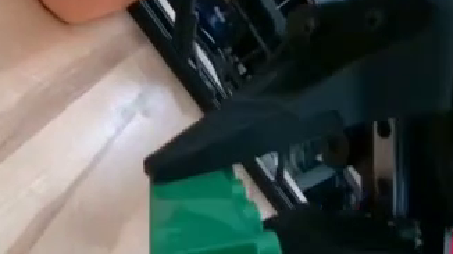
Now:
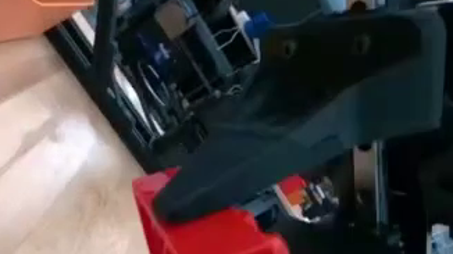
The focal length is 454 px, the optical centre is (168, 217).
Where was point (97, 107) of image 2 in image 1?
[179, 80]
